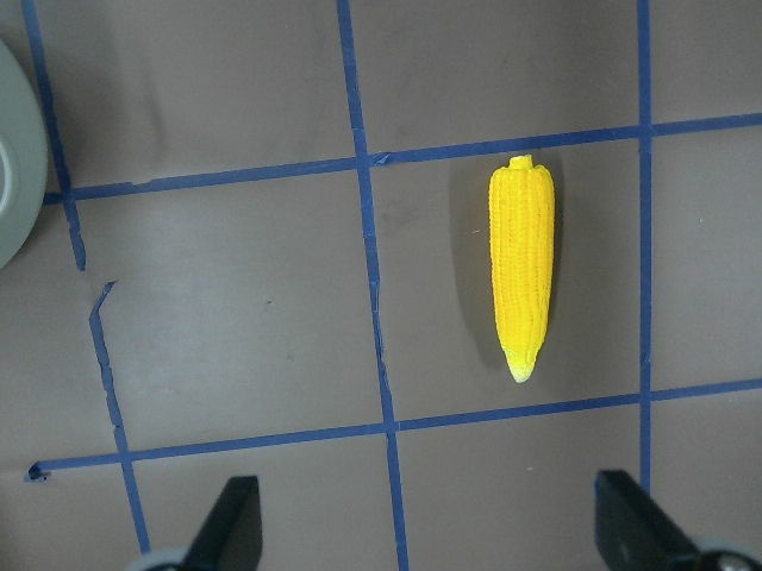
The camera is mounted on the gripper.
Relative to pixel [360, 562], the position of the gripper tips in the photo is higher.
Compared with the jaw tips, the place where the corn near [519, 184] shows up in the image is higher.
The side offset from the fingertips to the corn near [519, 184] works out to 8.9 cm right.
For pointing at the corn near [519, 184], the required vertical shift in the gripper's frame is up.
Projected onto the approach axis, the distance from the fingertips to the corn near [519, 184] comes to 27.5 cm.
